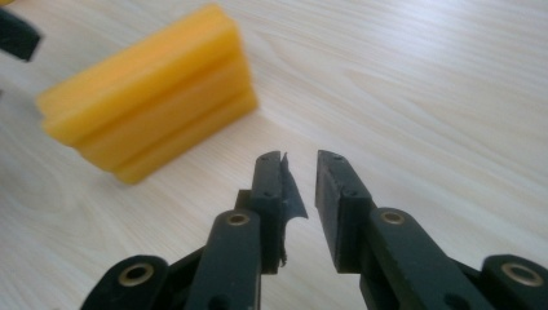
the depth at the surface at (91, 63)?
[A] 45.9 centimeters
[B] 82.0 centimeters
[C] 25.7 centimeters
C
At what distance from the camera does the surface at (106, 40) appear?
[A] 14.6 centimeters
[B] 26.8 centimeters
B
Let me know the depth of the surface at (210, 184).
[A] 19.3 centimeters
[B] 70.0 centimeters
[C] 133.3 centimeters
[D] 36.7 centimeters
A
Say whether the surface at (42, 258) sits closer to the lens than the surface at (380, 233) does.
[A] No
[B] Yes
A
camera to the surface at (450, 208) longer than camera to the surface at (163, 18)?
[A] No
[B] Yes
A
